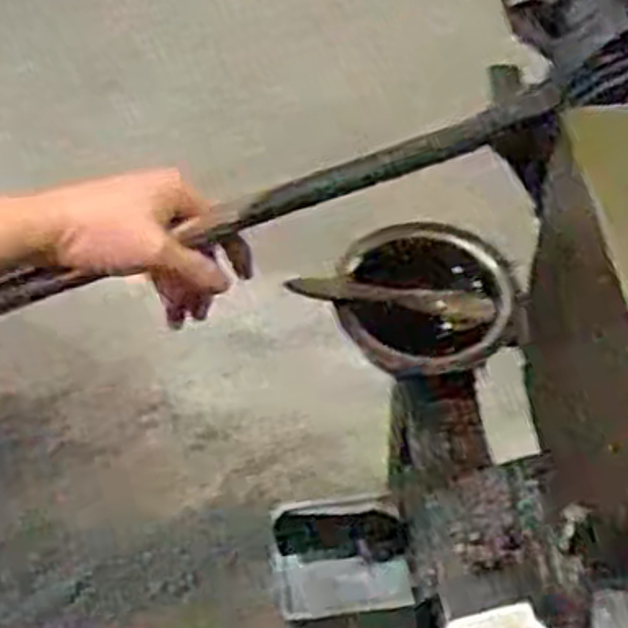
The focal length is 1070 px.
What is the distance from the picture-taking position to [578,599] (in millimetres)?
572

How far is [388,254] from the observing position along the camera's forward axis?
79.5 cm

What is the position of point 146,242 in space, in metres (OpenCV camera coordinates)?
(-0.089, -0.038, 0.570)

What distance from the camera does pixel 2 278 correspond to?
0.570 meters

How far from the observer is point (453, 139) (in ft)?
2.015

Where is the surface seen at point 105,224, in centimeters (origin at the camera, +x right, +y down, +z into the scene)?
(-10.8, -4.6, 55.6)

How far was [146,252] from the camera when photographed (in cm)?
57.6

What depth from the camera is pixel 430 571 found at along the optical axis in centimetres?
73.3

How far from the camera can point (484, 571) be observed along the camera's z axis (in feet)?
2.366

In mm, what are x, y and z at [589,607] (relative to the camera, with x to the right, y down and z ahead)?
(146, 155, 564)

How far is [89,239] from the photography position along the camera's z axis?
56.4 centimetres

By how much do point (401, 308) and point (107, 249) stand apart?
266 mm

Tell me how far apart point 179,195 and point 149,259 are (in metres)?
0.038

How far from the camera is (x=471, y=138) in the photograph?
62.8 cm
